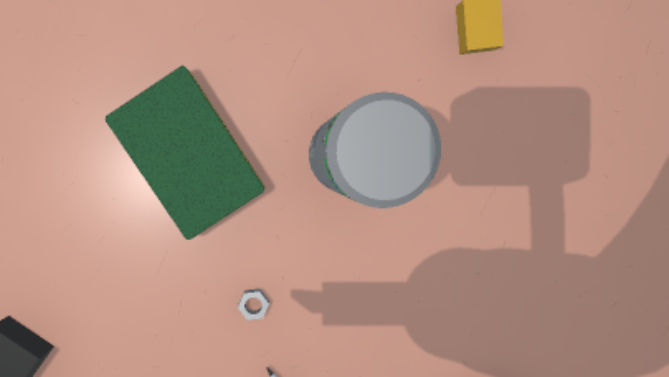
closer one? the can seen at (377, 151) / the block seen at (479, 25) The can.
Find out if the nut seen at (258, 311) is farther than 0.9 m from the camera No.
Estimate the camera's range to the sponge seen at (185, 152). Use meters. ~0.345 m.
Now find how far the sponge seen at (185, 152) is from the block seen at (479, 25). Use meters. ~0.210 m.
What's the depth to pixel (661, 354), in meters? ~0.418 m.
Between pixel (638, 308) and pixel (80, 38), which is nearer the lens? Pixel (80, 38).
